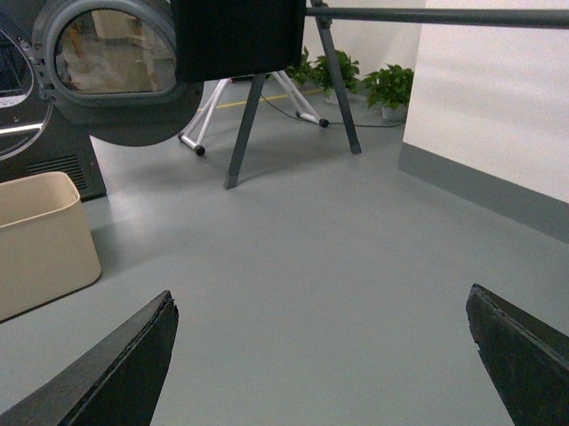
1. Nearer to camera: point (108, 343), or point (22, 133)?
point (108, 343)
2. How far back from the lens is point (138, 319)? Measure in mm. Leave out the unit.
82
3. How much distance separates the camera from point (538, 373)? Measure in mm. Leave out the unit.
74
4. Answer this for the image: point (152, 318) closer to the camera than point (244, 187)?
Yes
